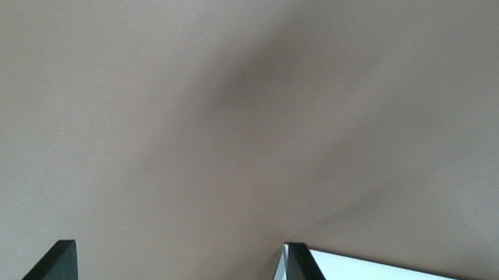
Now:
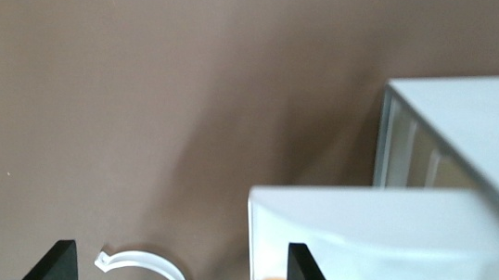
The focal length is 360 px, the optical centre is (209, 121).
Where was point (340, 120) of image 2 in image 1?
[244, 264]
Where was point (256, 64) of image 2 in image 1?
[180, 207]
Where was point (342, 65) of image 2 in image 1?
[253, 224]
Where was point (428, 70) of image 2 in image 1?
[321, 243]
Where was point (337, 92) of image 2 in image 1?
[244, 242]
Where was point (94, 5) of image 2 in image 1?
[42, 126]
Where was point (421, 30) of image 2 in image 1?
[320, 213]
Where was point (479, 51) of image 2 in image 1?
[361, 238]
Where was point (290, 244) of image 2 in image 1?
on the gripper
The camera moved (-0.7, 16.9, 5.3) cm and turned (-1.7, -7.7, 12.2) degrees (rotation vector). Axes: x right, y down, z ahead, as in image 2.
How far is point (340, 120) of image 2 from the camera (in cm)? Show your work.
Same point in image 1: (244, 264)
Lens distortion: small
Without the rotation = (244, 264) rotated by (1.7, 7.7, -12.2) degrees = (322, 240)
Parallax in y = 240 - 120 = 120 px
Pixels from centre = 240 - 121 = 119 px
Depth = (focal length * move down - pixels from centre * move ahead) / parallax = (360 * 16.9 - 119 * 5.3) / 120 = (6084 - 630.7) / 120 = 5453.3 / 120 = 45.4 cm
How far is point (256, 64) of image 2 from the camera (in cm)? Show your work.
Same point in image 1: (180, 207)
Lens distortion: small
Without the rotation = (180, 207) rotated by (1.7, 7.7, -12.2) degrees = (246, 195)
Parallax in y = 195 - 64 = 131 px
Pixels from centre = 195 - 121 = 74 px
Depth = (focal length * move down - pixels from centre * move ahead) / parallax = (360 * 16.9 - 74 * 5.3) / 131 = (6084 - 392.2) / 131 = 5691.8 / 131 = 43.4 cm
